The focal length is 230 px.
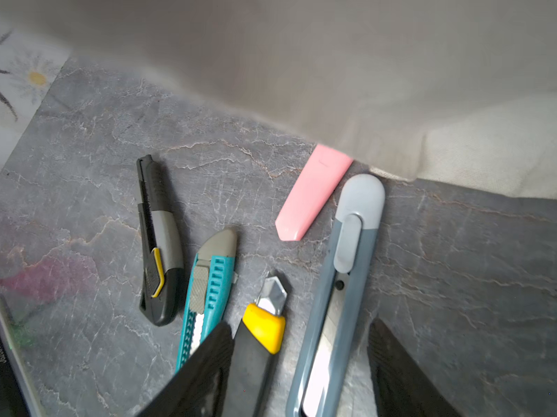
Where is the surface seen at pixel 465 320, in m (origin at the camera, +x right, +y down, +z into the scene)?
(0.100, 0.056, 0.120)

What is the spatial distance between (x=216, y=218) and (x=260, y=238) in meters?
0.05

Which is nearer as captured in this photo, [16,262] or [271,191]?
[271,191]

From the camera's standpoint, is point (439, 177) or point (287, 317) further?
point (287, 317)

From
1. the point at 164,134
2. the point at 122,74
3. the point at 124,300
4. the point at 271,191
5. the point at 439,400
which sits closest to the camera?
the point at 439,400

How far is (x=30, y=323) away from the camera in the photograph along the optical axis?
0.28m

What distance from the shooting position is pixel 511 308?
11.3 centimetres

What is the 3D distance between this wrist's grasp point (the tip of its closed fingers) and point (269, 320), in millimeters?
64

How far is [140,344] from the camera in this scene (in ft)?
0.69

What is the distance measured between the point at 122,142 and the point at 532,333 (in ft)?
1.24

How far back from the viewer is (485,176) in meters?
0.12

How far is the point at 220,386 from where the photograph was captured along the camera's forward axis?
0.09 m

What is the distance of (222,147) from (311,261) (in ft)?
0.42

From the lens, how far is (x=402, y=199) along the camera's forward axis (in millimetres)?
146

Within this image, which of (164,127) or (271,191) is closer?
(271,191)

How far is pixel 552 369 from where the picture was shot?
0.10m

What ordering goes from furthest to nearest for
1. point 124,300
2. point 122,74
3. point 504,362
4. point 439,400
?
point 122,74 > point 124,300 > point 504,362 > point 439,400

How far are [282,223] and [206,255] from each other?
2.48 inches

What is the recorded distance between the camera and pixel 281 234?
6.71 inches

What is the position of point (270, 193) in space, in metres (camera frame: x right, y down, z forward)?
(-0.005, -0.011, 0.188)

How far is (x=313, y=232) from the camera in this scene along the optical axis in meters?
0.17

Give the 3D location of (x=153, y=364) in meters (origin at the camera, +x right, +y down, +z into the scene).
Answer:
(-0.101, 0.118, 0.201)

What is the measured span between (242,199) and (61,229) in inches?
9.95

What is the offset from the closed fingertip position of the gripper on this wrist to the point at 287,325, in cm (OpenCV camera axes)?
(-0.1, 2.6, 6.6)

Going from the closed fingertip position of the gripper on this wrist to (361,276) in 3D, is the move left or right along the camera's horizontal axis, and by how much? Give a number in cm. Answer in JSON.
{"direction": "right", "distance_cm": 4.3}

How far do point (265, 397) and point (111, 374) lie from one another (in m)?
0.15

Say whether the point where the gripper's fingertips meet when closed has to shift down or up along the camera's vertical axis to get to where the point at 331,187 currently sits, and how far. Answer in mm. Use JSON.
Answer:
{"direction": "up", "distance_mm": 62}
